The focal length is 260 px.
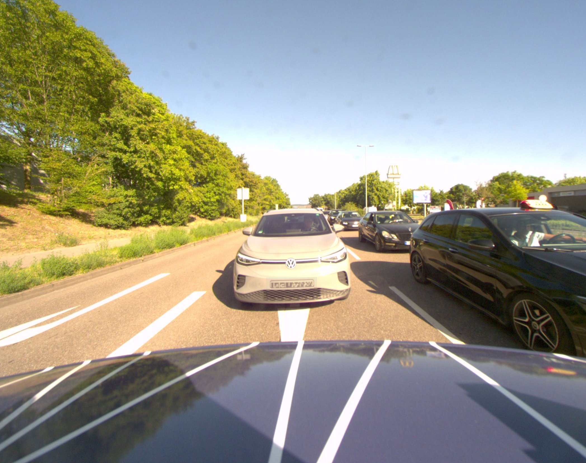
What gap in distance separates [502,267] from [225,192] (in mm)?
28673

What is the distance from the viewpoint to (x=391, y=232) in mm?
8776

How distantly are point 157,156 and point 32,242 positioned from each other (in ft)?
21.4

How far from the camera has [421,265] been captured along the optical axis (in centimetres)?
511

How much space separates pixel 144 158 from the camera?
47.7ft

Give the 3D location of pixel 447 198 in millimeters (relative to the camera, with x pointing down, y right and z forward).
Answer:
(-8242, 38178, 61144)

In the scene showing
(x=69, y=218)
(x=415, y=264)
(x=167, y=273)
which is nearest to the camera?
(x=415, y=264)

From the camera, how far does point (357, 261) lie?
8309 mm

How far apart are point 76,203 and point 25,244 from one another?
3.94 m

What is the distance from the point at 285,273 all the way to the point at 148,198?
16.5 m

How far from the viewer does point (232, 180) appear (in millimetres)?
31610

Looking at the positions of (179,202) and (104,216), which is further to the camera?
(179,202)

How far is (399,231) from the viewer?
8.74 m

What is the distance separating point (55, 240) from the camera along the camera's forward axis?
36.0ft

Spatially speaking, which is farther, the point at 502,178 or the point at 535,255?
the point at 502,178

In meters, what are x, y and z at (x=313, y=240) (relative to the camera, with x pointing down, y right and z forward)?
(0.16, 0.40, 4.75)

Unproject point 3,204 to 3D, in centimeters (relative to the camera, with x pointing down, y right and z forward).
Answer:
(-134, -1372, 1259)

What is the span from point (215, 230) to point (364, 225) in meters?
9.43

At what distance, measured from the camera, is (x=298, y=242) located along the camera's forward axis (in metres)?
4.62

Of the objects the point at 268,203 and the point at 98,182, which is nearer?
the point at 98,182

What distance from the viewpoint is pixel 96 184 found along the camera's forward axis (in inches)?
666

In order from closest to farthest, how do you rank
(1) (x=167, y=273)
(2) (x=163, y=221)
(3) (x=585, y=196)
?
(1) (x=167, y=273)
(2) (x=163, y=221)
(3) (x=585, y=196)

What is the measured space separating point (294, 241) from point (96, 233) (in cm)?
1375
